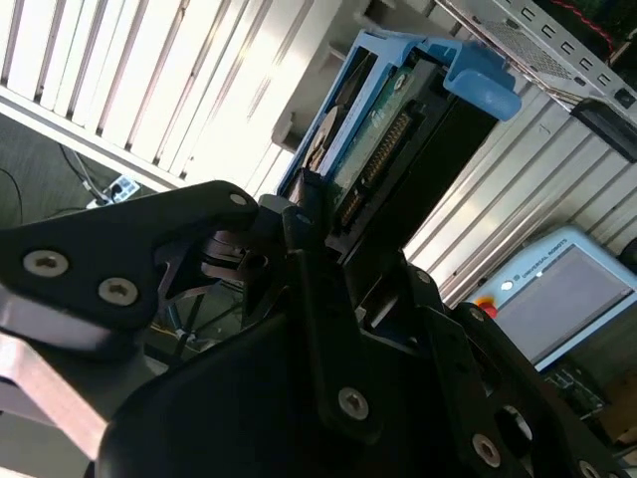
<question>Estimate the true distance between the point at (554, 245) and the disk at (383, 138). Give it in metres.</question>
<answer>0.551 metres or so.</answer>
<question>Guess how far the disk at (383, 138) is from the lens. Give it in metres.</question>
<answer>0.120 metres or so.</answer>
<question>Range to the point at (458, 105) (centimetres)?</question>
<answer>It's roughly 10.3 centimetres from the lens.</answer>
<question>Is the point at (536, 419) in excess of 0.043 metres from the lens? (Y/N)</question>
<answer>Y.</answer>
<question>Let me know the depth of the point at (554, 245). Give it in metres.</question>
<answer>I'd estimate 0.565 metres.</answer>
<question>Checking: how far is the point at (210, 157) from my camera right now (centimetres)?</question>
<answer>54.2 centimetres, roughly.</answer>
